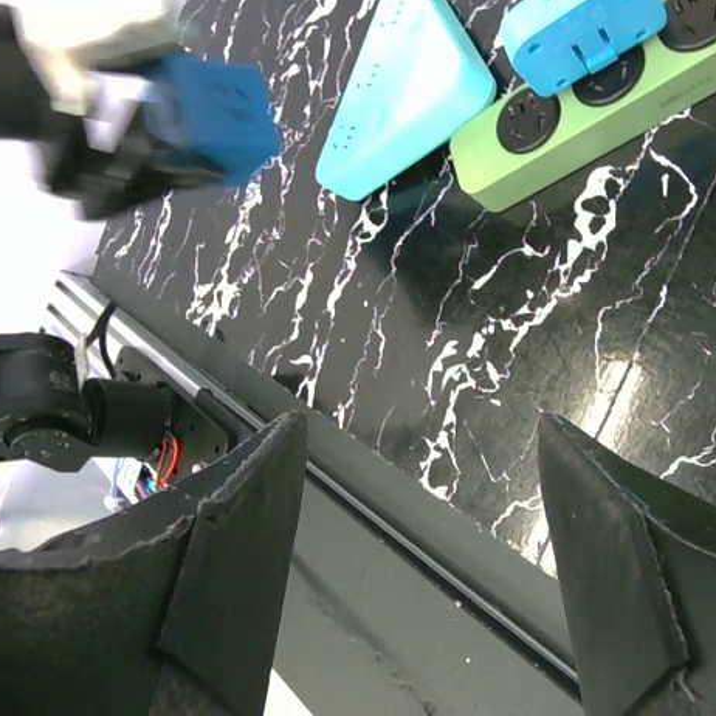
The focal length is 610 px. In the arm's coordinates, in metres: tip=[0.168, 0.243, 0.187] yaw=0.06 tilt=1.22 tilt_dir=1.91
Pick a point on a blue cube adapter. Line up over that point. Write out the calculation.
Blue cube adapter: pixel (581, 19)
Where the gripper would land: (649, 465)
Error right in the image ≈ 0.017 m, after correcting for the viewing angle (in raw pixels, the point is left of the landing spot)
Error up in the image ≈ 0.178 m
Image right, in the arm's axes = (cos(yaw), sin(yaw)) = (cos(0.06), sin(0.06)) = (0.998, 0.060)
Image up, in the arm's axes = (-sin(yaw), cos(yaw)) = (-0.060, 0.998)
Move = error right × image right + error up × image up = 0.017 × (0.998, 0.060) + 0.178 × (-0.060, 0.998) = (0.006, 0.179) m
Goal = tip + move = (0.168, 0.243) + (0.006, 0.179) = (0.174, 0.422) m
Distance to move = √(0.006² + 0.179²) = 0.179 m
Lined up already (within 0.02 m)? 0.179 ≥ 0.02, so no
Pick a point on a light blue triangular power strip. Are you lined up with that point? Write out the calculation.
Light blue triangular power strip: pixel (419, 84)
Where the gripper would land: (649, 465)
Error right in the image ≈ -0.090 m
Error up in the image ≈ 0.215 m
Image right, in the arm's axes = (cos(yaw), sin(yaw)) = (cos(0.06), sin(0.06)) = (0.998, 0.060)
Image up, in the arm's axes = (-sin(yaw), cos(yaw)) = (-0.060, 0.998)
Move = error right × image right + error up × image up = -0.090 × (0.998, 0.060) + 0.215 × (-0.060, 0.998) = (-0.103, 0.209) m
Goal = tip + move = (0.168, 0.243) + (-0.103, 0.209) = (0.065, 0.452) m
Distance to move = √((-0.103)² + 0.209²) = 0.233 m
Lined up (within 0.02 m)? 0.233 ≥ 0.02, so no
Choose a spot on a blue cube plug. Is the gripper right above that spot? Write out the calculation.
Blue cube plug: pixel (206, 107)
Where the gripper would land: (649, 465)
Error right in the image ≈ -0.188 m
Error up in the image ≈ 0.203 m
Image right, in the arm's axes = (cos(yaw), sin(yaw)) = (cos(0.06), sin(0.06)) = (0.998, 0.060)
Image up, in the arm's axes = (-sin(yaw), cos(yaw)) = (-0.060, 0.998)
Move = error right × image right + error up × image up = -0.188 × (0.998, 0.060) + 0.203 × (-0.060, 0.998) = (-0.200, 0.191) m
Goal = tip + move = (0.168, 0.243) + (-0.200, 0.191) = (-0.032, 0.434) m
Distance to move = √((-0.200)² + 0.191²) = 0.277 m
Lined up (within 0.02 m)? 0.277 ≥ 0.02, so no
